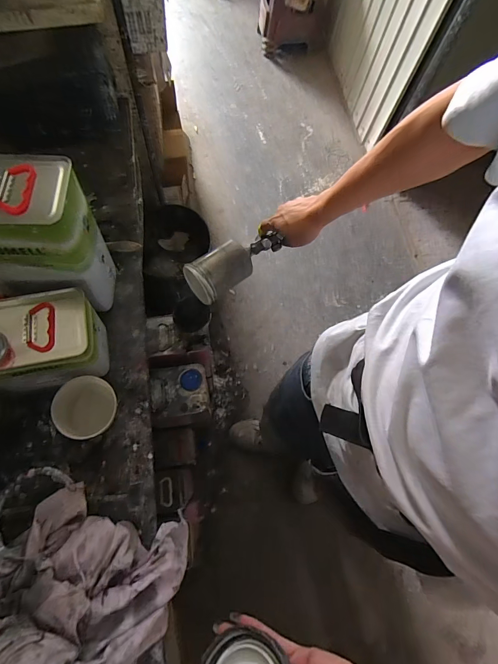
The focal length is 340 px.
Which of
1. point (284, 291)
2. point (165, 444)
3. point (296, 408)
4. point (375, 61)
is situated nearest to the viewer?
point (296, 408)

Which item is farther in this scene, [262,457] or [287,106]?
[287,106]

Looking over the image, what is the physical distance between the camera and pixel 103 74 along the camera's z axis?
1.967ft

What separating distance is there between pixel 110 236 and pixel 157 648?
69.5 centimetres

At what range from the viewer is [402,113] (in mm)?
1497

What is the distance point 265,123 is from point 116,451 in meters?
1.882

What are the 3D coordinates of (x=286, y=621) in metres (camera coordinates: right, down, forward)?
(0.107, 0.913, 1.154)

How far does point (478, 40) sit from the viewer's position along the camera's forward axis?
1.294m

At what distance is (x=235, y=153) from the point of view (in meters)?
1.699

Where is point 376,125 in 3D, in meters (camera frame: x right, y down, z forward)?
(0.651, -1.083, 1.746)

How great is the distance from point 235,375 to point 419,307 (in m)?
1.012

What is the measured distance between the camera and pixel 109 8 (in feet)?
2.000

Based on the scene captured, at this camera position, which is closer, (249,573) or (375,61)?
(249,573)

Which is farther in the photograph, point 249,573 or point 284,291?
point 284,291

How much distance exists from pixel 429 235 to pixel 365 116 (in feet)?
2.597

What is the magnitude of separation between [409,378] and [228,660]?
1.069 feet

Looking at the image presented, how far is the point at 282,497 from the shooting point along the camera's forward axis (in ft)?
3.928

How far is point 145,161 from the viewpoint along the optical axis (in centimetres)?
98.5

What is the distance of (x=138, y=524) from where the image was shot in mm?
541

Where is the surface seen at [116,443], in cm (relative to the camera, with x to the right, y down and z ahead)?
(-23.4, 19.1, 57.7)

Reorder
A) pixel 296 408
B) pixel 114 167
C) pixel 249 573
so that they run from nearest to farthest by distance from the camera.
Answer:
pixel 296 408 → pixel 114 167 → pixel 249 573

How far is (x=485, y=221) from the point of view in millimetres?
238

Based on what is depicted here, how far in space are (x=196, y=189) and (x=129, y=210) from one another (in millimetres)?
985
